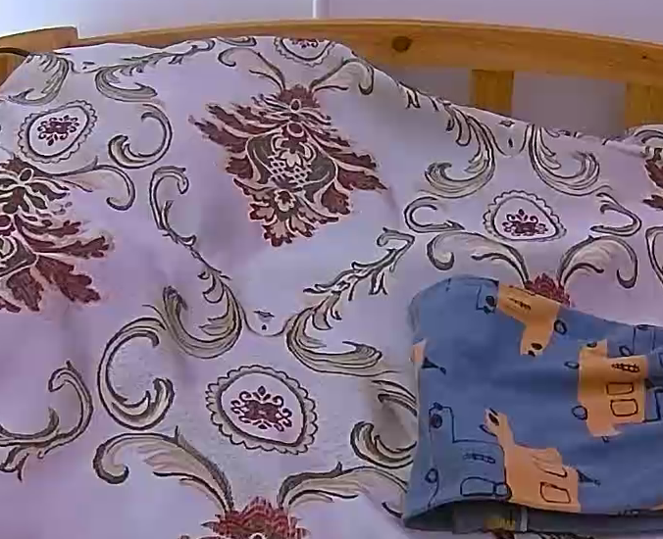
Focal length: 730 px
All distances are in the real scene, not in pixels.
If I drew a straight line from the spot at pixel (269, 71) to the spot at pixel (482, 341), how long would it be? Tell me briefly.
approx 0.402 metres
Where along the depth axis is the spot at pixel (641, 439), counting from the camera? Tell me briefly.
Roughly 0.337 metres.
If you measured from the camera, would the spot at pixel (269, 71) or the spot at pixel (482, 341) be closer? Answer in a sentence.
The spot at pixel (482, 341) is nearer the lens.
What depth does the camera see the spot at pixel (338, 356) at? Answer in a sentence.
It's 0.445 metres away.
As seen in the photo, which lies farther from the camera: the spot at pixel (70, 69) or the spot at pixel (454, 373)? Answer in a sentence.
The spot at pixel (70, 69) is more distant.
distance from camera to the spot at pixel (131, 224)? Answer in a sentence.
That's 0.505 metres.
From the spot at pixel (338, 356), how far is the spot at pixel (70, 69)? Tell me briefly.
Best guess: 0.393 metres.
